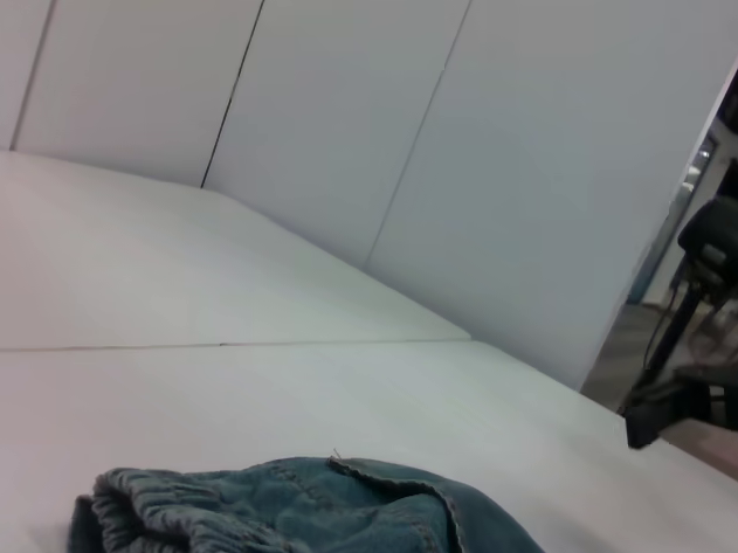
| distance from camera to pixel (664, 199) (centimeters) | 87.2 |
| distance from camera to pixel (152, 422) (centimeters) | 43.8 |
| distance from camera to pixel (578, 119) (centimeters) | 93.5 |
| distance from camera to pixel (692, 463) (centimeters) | 78.4 |
